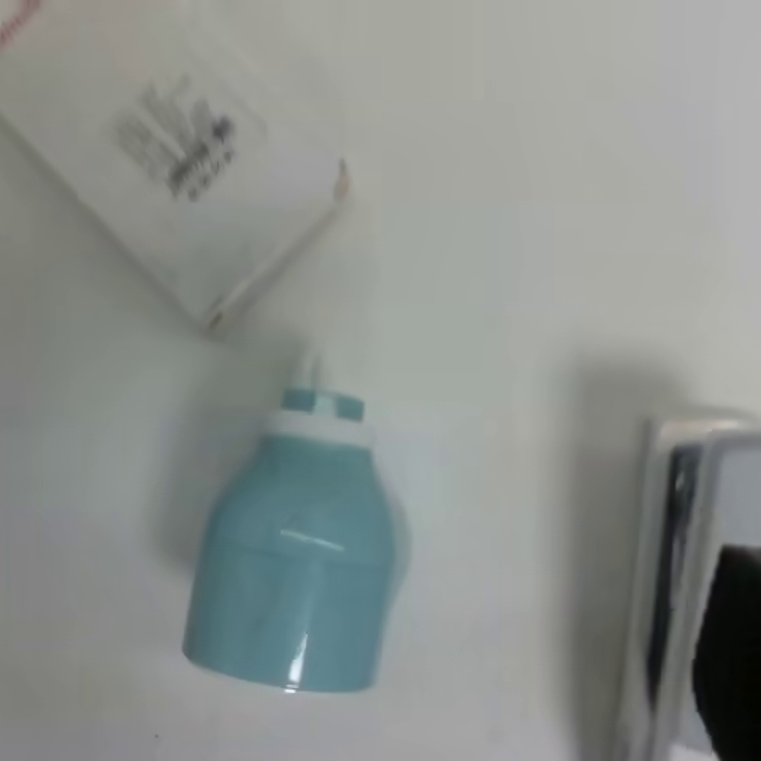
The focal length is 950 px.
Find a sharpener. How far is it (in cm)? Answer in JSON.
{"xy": [297, 573], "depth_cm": 27.0}
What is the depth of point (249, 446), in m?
0.367
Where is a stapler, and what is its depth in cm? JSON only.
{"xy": [693, 588], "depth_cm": 27.2}
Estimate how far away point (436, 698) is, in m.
0.349
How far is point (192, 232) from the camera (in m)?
0.343
